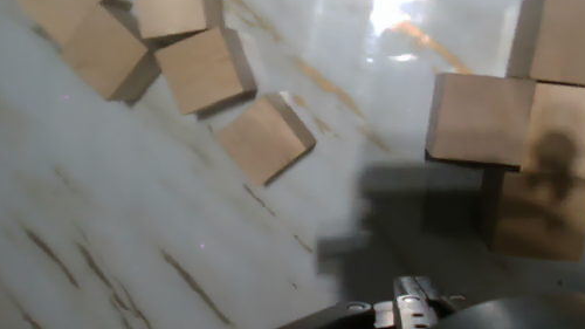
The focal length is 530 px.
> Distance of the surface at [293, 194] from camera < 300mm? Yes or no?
no
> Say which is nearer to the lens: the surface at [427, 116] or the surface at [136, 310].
the surface at [427, 116]
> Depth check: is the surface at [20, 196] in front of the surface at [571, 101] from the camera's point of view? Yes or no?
no
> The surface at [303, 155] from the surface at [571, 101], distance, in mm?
198mm
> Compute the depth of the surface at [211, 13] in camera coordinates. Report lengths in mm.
387mm
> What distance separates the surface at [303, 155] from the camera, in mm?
427mm
